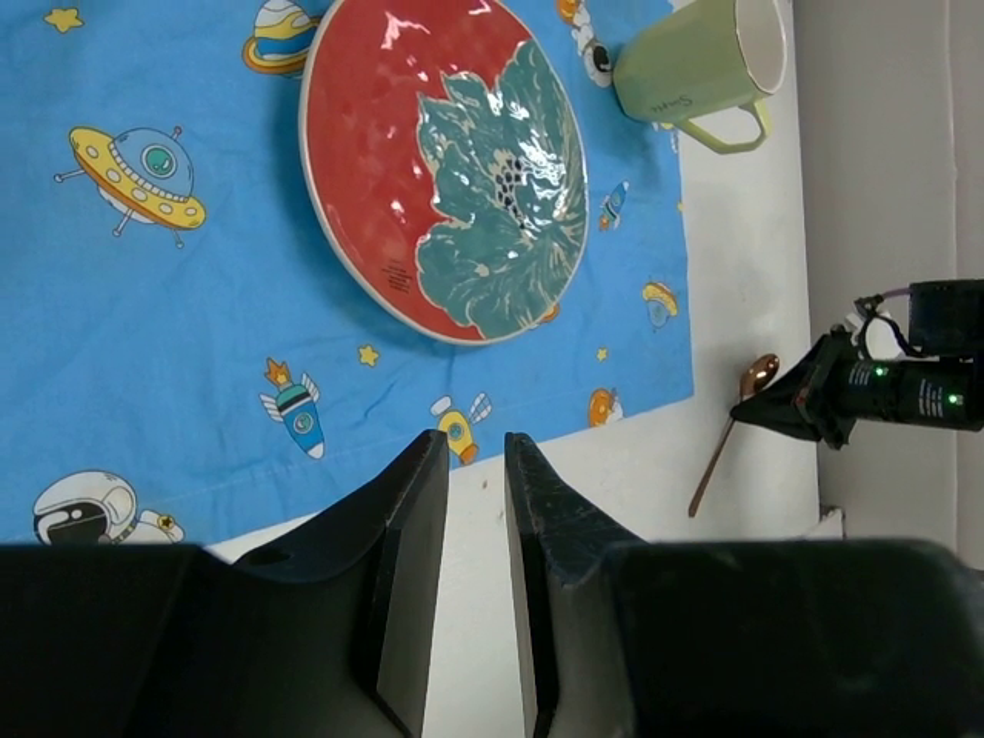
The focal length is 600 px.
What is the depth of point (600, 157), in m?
0.476
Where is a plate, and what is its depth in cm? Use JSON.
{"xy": [442, 152], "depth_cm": 36.0}
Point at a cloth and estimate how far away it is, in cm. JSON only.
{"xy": [206, 383], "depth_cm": 27.9}
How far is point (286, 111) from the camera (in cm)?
30.1
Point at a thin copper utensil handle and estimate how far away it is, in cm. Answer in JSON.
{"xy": [704, 480], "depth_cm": 59.3}
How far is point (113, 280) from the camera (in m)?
0.252
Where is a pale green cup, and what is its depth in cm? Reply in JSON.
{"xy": [712, 57], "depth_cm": 42.0}
